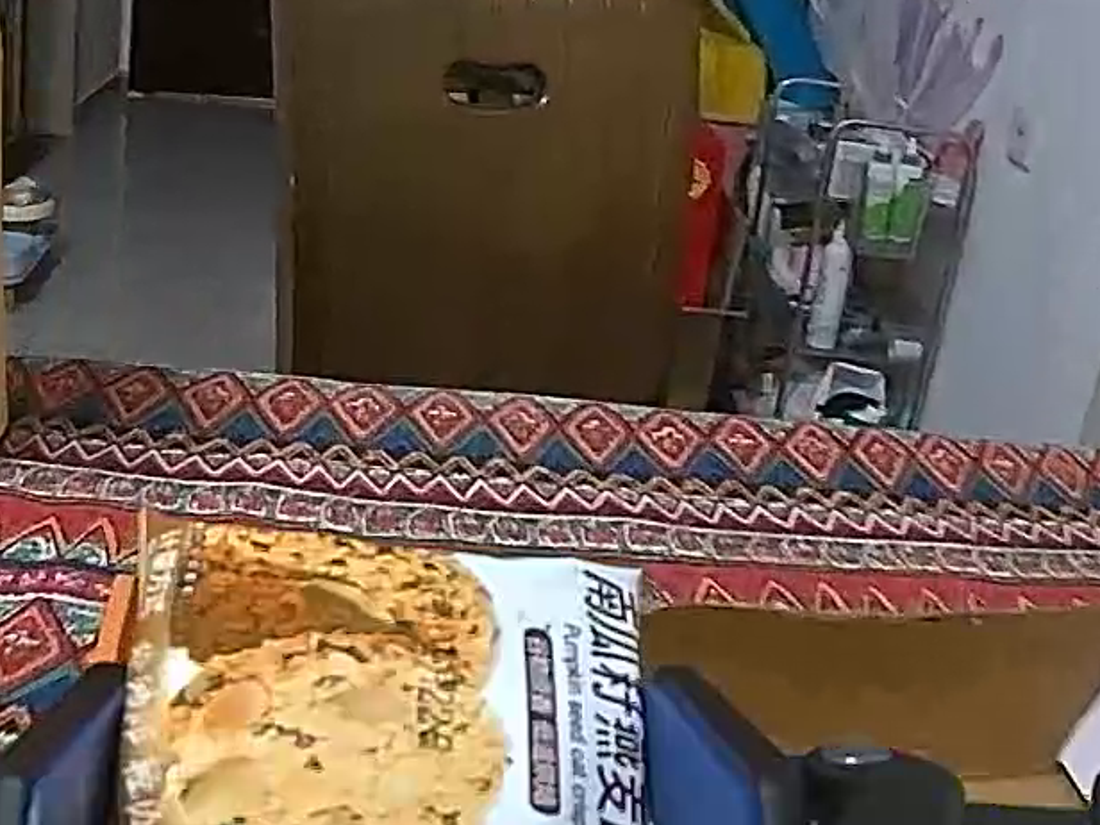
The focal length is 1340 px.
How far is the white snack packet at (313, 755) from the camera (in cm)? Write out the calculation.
Physical size ≈ 5.5 cm
Edges: (123, 734), (645, 792)
Size in pixels = √((645 - 123)² + (792 - 734)²) = 525 px
Depth = focal length × physical size / size in pixels = 1340 × 5.5 / 525 = 14.0 cm
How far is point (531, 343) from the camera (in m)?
1.20
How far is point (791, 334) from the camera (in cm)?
212.8
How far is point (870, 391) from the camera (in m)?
2.13
